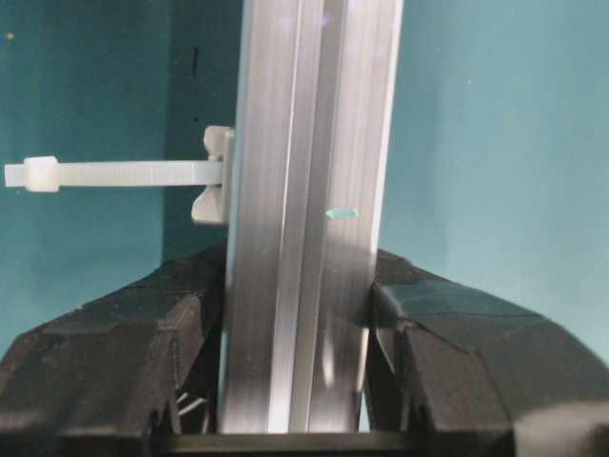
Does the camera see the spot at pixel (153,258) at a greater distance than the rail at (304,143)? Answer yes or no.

Yes.

